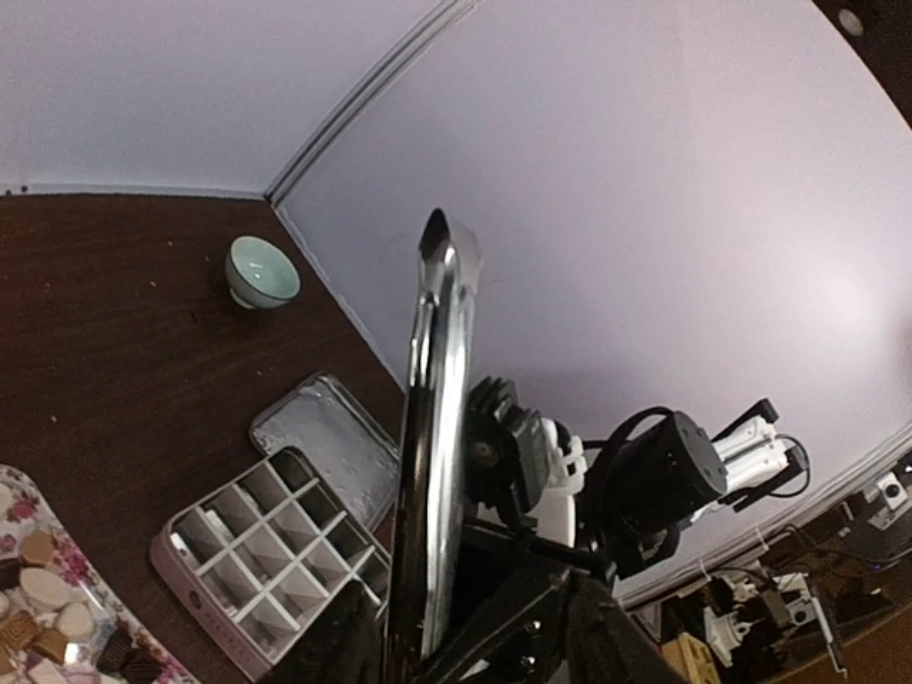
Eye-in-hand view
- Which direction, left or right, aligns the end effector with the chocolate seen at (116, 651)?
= left
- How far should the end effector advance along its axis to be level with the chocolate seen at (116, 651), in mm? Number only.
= 56
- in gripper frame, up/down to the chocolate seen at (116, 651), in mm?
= down 192
